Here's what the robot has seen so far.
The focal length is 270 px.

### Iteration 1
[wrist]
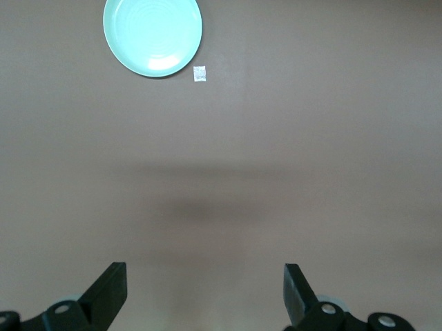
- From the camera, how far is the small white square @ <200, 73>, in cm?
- 53.7 centimetres
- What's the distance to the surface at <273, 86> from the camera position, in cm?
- 54.7 centimetres

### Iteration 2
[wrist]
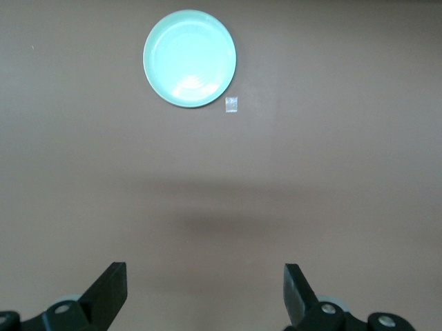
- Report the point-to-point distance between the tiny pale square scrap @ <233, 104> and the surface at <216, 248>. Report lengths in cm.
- 31.6 centimetres
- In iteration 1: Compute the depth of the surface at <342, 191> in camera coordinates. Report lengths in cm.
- 60.1 centimetres

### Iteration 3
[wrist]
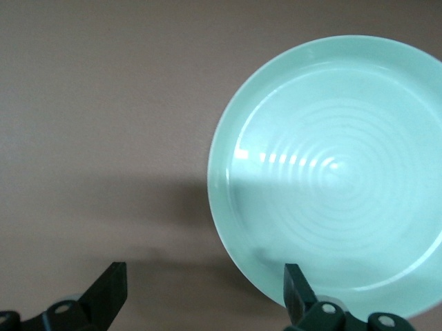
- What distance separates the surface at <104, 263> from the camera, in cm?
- 19.4 centimetres
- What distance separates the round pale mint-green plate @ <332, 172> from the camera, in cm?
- 18.6 centimetres
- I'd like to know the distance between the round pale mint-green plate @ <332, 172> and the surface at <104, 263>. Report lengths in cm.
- 17.6 centimetres
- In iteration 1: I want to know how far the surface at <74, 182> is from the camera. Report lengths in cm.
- 57.5 centimetres
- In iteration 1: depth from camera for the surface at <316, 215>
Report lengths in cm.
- 61.1 centimetres
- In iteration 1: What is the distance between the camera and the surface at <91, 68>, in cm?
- 52.7 centimetres
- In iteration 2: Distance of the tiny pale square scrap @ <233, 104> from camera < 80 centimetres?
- yes
